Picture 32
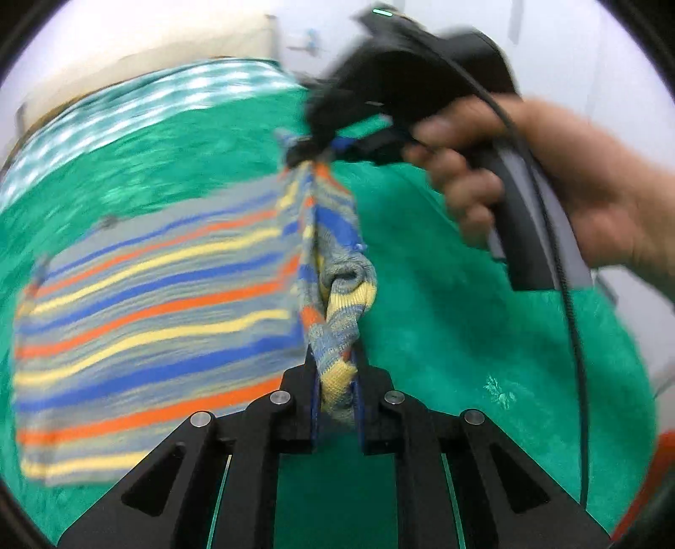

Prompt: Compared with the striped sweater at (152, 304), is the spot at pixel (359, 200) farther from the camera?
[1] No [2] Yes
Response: [2]

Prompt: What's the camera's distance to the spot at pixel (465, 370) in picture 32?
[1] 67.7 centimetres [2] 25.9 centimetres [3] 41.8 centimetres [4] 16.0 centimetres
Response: [4]

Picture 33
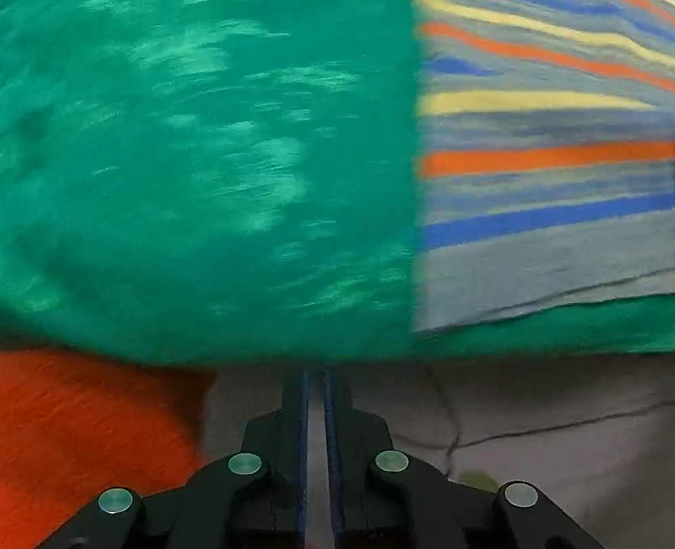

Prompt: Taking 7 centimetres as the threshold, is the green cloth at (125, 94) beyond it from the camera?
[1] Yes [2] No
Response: [1]

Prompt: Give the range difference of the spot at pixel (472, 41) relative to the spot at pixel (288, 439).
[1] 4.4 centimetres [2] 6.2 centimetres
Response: [2]

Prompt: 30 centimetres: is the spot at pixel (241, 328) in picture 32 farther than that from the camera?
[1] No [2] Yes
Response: [1]

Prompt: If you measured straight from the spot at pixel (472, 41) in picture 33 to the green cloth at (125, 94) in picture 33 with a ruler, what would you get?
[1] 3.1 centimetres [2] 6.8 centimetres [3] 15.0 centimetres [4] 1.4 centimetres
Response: [3]

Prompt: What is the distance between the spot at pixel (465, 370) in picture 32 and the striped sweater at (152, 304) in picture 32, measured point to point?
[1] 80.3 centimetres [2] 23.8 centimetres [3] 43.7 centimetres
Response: [2]

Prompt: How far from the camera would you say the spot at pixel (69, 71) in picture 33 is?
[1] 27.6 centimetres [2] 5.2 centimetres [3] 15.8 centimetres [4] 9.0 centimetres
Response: [3]

